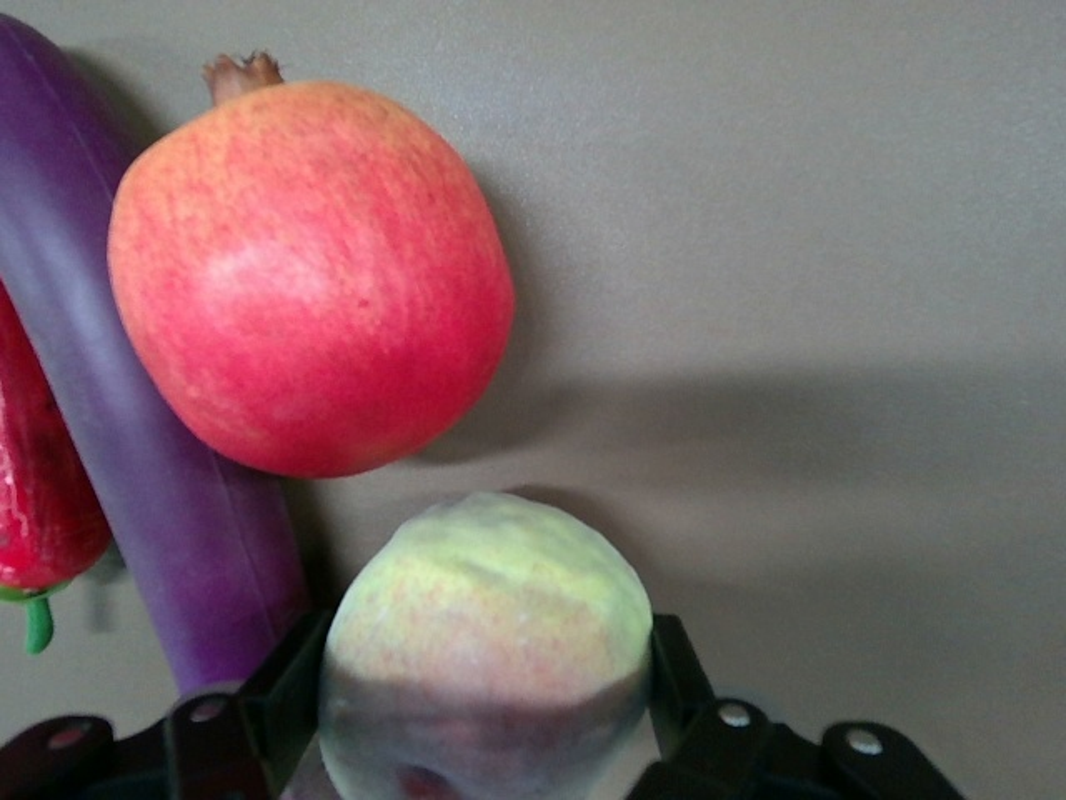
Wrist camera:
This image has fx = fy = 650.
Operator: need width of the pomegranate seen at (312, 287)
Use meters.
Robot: 0.071m or so.
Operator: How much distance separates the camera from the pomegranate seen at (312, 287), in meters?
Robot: Maybe 0.102m.
